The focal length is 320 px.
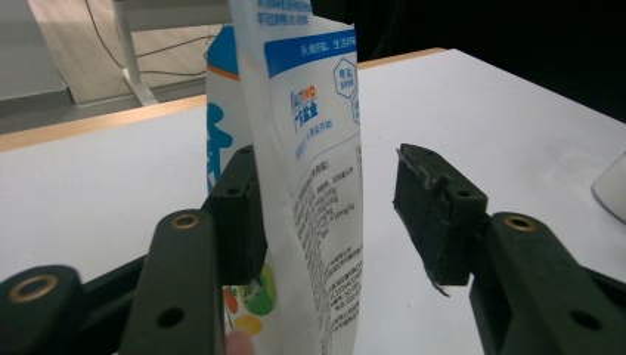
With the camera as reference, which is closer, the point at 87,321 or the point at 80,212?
the point at 87,321

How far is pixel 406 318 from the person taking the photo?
0.610 feet

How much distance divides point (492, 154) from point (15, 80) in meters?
1.556

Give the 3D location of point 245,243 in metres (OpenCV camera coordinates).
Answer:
(-0.017, 0.016, 0.081)

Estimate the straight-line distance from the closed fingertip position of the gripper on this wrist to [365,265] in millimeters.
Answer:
115

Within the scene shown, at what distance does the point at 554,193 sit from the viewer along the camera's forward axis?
30.1 cm

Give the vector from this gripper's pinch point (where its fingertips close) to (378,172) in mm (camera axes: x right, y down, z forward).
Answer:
(48, -7, 173)

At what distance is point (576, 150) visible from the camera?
14.54 inches

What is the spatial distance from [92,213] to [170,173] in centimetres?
5.7

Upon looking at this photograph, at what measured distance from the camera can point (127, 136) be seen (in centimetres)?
26.9

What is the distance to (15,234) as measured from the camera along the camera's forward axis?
0.188 meters

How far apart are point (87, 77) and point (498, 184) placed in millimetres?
1789

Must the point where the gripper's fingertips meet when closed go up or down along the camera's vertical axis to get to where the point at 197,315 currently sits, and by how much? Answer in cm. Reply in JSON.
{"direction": "down", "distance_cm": 2.1}

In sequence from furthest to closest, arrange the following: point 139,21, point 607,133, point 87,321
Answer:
point 139,21, point 607,133, point 87,321

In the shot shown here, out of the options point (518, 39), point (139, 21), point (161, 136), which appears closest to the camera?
point (161, 136)

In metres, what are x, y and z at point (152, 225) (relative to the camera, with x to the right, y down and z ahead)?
(-0.104, 0.031, 0.207)

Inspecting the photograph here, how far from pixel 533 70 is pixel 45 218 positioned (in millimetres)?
1261

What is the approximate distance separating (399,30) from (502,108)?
4.116ft

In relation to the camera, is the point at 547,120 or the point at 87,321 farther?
the point at 547,120

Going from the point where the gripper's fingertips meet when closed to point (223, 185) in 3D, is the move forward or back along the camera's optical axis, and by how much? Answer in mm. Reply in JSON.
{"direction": "back", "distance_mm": 29}

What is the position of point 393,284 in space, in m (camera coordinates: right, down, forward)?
(0.051, 0.067, 0.202)

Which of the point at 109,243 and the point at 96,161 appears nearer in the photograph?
the point at 109,243

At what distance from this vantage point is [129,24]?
4.331ft

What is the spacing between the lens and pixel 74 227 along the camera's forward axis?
0.197m

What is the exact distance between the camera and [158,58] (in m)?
1.785

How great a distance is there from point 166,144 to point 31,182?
92 mm

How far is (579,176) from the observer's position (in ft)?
1.078
